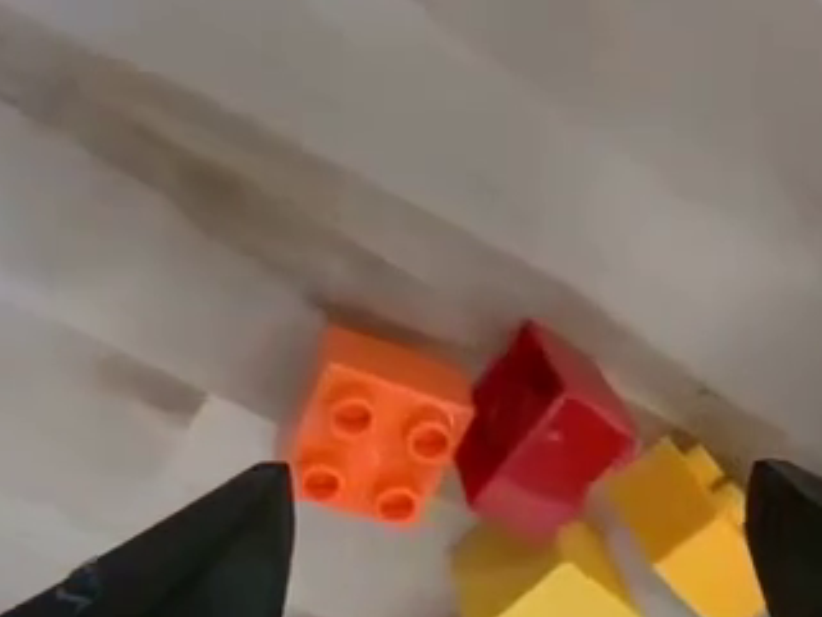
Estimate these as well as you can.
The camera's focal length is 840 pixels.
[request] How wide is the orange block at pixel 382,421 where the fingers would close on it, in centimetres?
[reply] Around 3.0 cm, I'd say.
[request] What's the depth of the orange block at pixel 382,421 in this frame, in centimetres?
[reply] Its depth is about 16.3 cm.
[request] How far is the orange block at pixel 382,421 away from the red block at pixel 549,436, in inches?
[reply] Estimated: 1.3 in.
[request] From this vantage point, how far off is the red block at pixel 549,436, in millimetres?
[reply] It's roughly 159 mm from the lens.
